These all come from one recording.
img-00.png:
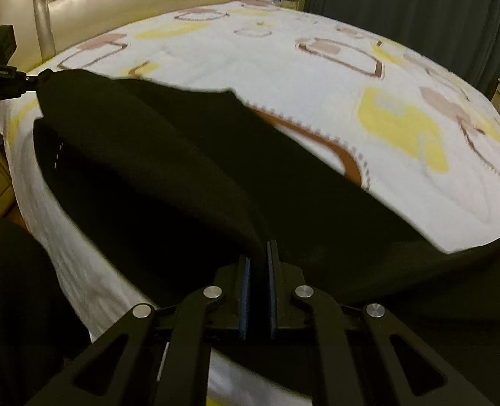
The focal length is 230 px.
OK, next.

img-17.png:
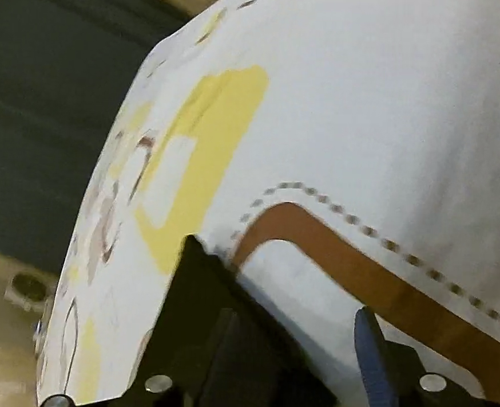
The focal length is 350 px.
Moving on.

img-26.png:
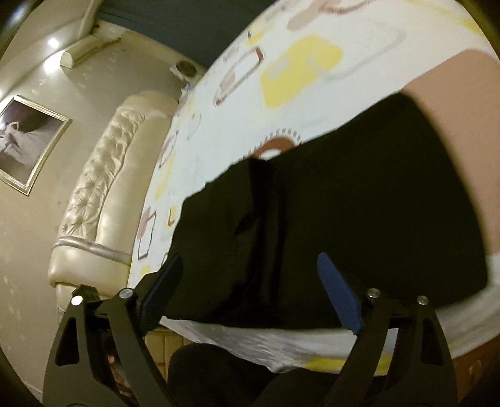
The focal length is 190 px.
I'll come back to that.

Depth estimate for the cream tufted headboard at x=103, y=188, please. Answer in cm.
101.1

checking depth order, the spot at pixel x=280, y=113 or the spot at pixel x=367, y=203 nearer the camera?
spot at pixel x=367, y=203

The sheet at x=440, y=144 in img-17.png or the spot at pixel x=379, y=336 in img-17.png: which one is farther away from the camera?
sheet at x=440, y=144 in img-17.png

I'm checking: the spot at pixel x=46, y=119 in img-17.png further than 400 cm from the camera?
No

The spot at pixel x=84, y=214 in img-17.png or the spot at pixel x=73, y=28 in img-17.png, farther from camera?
spot at pixel x=73, y=28 in img-17.png

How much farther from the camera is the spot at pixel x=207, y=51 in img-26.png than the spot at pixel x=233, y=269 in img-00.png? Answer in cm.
206.8

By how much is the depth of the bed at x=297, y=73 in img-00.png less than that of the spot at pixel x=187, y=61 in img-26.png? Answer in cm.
184.7

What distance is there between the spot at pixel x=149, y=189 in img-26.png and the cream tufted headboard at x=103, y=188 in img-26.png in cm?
34.5

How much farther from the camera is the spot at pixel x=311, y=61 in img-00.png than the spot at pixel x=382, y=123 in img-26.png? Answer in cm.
30.7

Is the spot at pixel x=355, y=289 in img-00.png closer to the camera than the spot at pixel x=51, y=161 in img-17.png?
Yes

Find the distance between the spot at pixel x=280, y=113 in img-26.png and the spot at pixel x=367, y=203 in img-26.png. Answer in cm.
21.0

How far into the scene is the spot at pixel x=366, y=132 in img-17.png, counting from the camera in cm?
15.1

